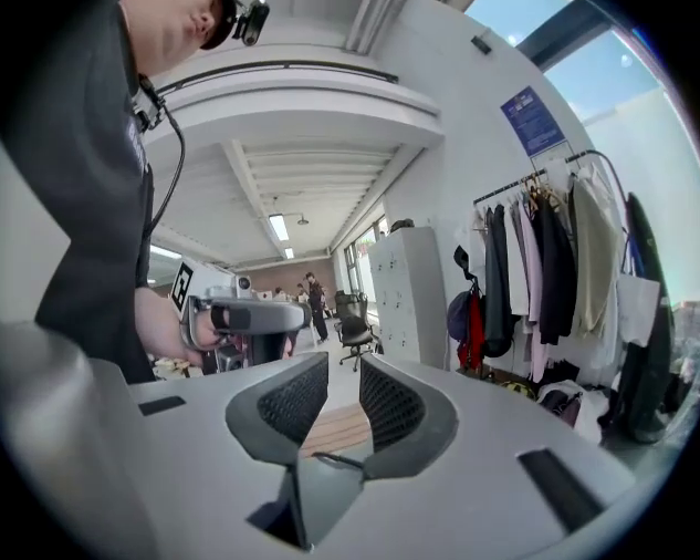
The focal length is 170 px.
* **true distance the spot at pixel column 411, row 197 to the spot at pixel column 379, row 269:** 3.3 feet.
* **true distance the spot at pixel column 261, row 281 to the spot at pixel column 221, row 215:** 8.6 feet.
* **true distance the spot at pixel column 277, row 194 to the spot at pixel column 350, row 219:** 6.3 feet.
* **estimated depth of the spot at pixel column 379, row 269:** 7.0 feet.
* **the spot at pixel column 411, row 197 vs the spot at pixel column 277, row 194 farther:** The spot at pixel column 277, row 194.
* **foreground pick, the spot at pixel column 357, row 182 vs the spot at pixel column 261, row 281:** The spot at pixel column 357, row 182.
